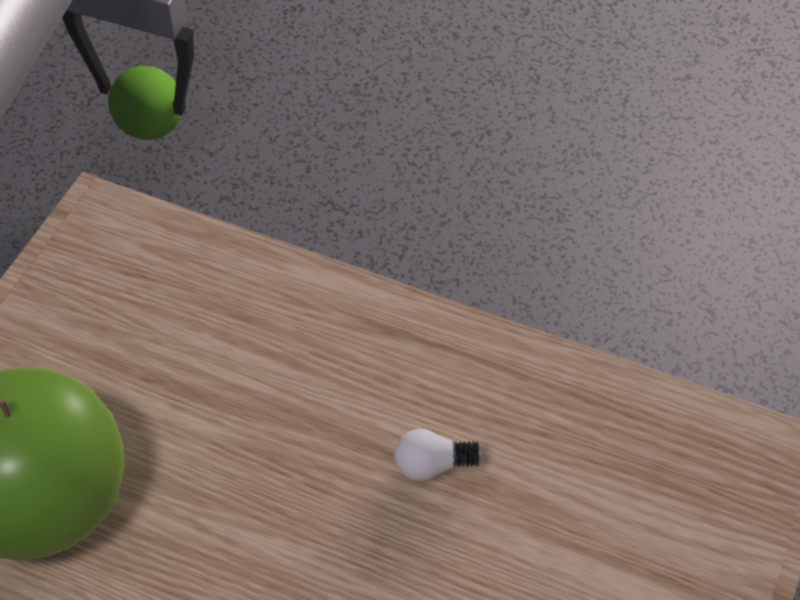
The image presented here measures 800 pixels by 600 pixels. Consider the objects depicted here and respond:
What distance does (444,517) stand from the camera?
0.601m

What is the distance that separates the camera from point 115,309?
0.666 meters

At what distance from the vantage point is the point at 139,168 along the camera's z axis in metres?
1.628

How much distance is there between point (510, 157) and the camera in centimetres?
164.7

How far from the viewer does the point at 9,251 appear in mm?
1551

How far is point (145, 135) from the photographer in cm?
146.1

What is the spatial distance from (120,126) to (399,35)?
0.451 metres

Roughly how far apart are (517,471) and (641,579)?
2.80 inches

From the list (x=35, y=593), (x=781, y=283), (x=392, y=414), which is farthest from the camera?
(x=781, y=283)

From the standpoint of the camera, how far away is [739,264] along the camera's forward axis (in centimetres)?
155.4

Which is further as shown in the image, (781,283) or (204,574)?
(781,283)

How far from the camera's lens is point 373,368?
2.124 feet

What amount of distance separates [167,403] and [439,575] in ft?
0.485

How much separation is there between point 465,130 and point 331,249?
0.791ft

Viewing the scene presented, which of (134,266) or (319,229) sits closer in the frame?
(134,266)

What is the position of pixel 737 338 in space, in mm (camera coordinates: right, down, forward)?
(359, 41, 1493)

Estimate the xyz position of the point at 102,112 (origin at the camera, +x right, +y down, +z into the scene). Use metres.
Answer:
(-0.357, -0.225, 1.682)

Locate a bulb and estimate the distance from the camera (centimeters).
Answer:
[433, 454], 59.7 centimeters
